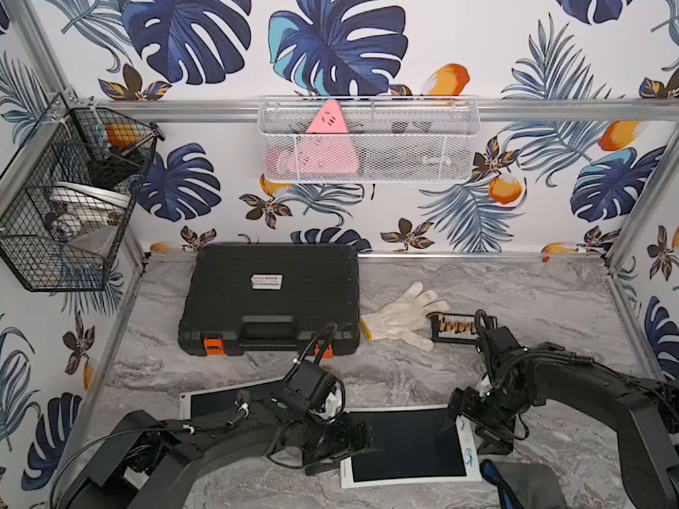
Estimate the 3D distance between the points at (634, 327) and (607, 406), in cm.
71.9
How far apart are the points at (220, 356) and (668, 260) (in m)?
0.980
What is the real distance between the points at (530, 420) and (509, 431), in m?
0.142
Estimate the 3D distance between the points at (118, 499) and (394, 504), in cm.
51.9
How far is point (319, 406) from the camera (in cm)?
75.8
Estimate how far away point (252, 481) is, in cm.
89.3
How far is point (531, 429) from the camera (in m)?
0.960
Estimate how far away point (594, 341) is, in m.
1.091
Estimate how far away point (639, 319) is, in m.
1.181
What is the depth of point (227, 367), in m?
1.047
